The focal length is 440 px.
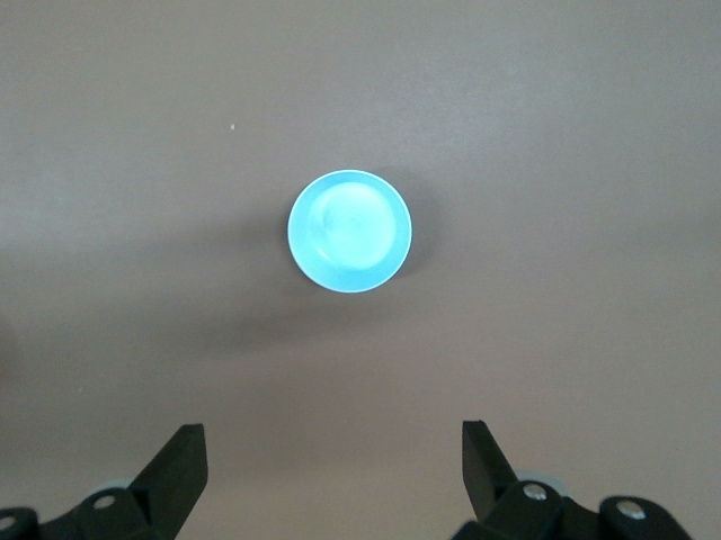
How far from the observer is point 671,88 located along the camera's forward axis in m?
0.43

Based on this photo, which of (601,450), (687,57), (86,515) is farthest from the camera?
(601,450)

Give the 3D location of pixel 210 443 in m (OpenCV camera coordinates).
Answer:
(-0.186, 0.209, 0.525)

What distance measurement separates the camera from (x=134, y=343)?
50.0 centimetres

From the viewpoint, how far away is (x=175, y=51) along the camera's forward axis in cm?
42.9

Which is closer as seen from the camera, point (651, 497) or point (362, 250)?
point (362, 250)

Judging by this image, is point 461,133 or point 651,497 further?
point 651,497

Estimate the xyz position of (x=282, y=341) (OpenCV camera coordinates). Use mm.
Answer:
(-92, 79, 496)

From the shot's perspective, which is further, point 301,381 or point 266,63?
point 301,381

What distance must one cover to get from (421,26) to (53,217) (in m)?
0.43

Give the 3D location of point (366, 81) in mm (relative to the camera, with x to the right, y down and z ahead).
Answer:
(3, -190, 432)

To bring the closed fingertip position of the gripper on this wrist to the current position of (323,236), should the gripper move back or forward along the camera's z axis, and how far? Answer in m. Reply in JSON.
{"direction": "forward", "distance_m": 0.301}

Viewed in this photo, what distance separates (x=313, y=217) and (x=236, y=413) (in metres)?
0.25

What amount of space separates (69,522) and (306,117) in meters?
0.40

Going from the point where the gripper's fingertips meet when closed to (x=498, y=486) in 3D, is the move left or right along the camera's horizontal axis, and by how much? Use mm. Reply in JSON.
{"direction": "right", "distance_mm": 46}

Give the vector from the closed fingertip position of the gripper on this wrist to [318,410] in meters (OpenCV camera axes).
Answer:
(-0.042, 0.104, 0.351)

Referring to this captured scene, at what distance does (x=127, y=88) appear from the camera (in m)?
0.44

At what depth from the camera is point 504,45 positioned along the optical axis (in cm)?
42.2

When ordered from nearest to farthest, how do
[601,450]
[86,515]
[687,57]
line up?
1. [86,515]
2. [687,57]
3. [601,450]

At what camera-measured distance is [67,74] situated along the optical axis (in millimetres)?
435

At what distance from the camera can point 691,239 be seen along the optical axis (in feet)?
1.51

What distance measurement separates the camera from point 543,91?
431mm

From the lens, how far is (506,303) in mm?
481

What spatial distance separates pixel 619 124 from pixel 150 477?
49.4cm

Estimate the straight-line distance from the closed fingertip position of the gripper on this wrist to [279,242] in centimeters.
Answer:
33.0

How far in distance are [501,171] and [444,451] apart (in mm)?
333

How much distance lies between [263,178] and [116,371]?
289mm
